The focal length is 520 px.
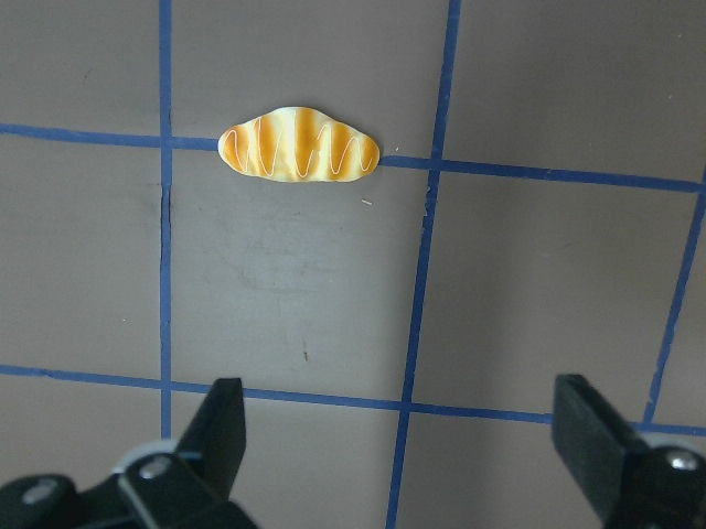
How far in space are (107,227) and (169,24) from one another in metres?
0.187

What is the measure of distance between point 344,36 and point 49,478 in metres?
0.408

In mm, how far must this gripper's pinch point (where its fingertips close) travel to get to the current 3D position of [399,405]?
369

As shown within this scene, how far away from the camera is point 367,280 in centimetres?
48.2

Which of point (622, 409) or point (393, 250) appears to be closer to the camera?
point (393, 250)

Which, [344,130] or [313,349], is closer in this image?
[344,130]

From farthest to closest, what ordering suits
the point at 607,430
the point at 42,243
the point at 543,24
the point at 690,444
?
the point at 690,444 → the point at 42,243 → the point at 543,24 → the point at 607,430

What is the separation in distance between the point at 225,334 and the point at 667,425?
44.5 cm

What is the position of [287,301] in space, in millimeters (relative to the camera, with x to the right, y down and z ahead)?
(-71, 37, 489)

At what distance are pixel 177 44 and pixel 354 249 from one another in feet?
0.758

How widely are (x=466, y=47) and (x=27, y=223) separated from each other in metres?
0.423

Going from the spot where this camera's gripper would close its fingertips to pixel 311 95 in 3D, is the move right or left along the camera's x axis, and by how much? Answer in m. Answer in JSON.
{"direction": "left", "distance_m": 0.055}

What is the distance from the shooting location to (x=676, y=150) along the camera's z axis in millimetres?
445

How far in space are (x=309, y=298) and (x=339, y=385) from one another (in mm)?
94

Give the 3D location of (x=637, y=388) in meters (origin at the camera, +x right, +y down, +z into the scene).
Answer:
(0.268, 0.123, 0.502)

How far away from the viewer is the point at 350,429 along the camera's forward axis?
20.49 inches

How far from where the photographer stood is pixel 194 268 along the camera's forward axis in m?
0.482

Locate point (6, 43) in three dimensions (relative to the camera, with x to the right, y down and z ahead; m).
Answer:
(-0.303, -0.187, 0.436)

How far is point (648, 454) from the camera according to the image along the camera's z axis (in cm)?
10.7

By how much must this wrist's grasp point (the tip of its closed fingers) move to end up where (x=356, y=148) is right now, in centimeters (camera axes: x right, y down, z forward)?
(-1.6, -13.4, 26.8)

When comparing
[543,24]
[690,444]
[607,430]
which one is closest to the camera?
[607,430]

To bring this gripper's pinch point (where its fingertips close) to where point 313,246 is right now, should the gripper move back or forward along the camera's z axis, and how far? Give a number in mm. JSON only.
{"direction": "forward", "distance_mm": 316}

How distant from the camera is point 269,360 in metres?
0.504

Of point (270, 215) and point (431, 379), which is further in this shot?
point (431, 379)

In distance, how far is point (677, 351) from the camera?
0.491 metres

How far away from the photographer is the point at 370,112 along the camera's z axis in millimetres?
444

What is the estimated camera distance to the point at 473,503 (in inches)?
21.21
